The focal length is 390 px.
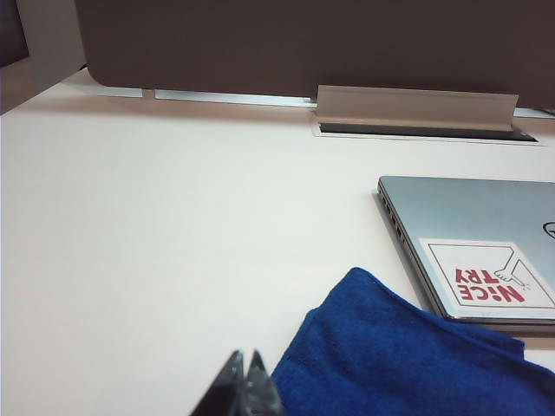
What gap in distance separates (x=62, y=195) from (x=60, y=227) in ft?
0.217

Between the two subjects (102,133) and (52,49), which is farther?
(52,49)

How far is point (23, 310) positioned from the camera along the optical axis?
29.2 centimetres

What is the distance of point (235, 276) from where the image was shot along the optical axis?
1.107 feet

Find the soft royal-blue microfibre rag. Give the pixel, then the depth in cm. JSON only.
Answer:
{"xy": [408, 365], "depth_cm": 25.2}

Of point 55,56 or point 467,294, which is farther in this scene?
point 55,56

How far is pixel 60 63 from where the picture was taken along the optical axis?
3.205 m

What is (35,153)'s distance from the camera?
1.701 ft

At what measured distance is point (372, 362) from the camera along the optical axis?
25.3 centimetres

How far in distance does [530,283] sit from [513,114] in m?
0.530

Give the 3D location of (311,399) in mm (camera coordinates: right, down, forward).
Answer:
(16, 113, 235)

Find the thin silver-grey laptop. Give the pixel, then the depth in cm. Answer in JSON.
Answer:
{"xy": [477, 243], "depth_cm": 36.5}

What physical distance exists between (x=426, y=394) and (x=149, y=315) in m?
0.197

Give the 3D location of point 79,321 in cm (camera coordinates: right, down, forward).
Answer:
(-14.9, 8.1, 28.7)

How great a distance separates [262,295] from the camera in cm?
31.9

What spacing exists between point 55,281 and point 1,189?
191mm

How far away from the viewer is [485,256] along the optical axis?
34.9 centimetres

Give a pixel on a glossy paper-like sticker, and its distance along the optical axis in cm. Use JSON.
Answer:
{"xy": [490, 276], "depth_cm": 32.7}

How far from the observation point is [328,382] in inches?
9.66

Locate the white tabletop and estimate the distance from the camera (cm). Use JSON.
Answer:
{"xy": [174, 243], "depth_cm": 37.1}

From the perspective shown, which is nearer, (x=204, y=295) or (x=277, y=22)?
(x=204, y=295)
